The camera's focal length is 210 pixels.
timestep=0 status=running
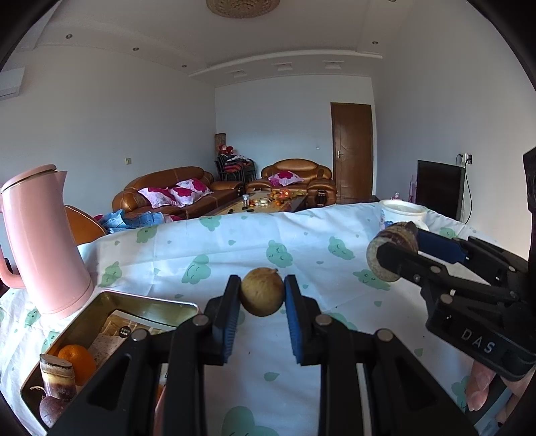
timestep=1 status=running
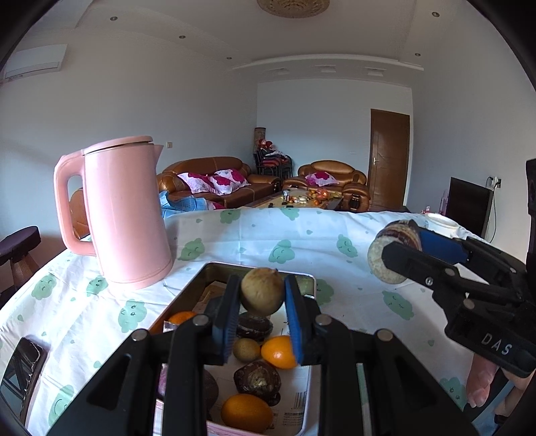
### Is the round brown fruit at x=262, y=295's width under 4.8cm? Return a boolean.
true

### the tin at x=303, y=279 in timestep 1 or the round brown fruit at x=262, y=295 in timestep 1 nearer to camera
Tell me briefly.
I'd say the round brown fruit.

